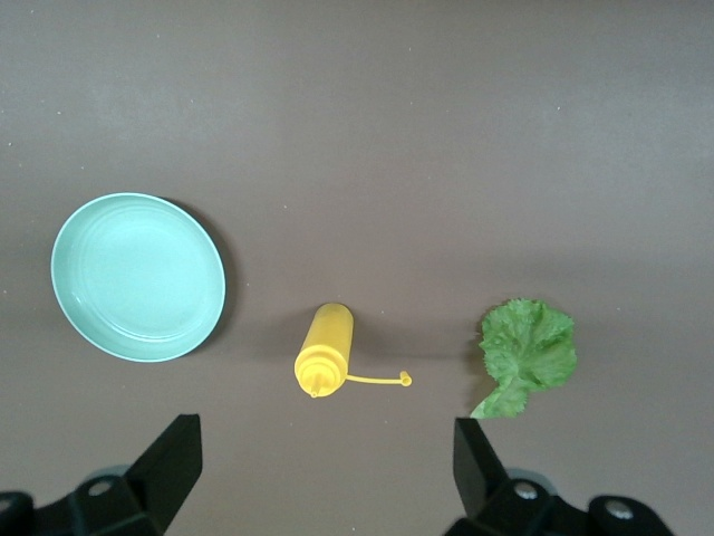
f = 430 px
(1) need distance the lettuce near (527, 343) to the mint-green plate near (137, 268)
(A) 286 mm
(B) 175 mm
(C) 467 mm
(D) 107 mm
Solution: (C)
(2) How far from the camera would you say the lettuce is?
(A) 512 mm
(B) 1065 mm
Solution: (A)
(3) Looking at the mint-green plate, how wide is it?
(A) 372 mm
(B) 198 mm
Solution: (B)
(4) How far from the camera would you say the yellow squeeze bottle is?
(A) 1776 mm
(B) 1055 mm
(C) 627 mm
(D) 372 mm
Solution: (D)
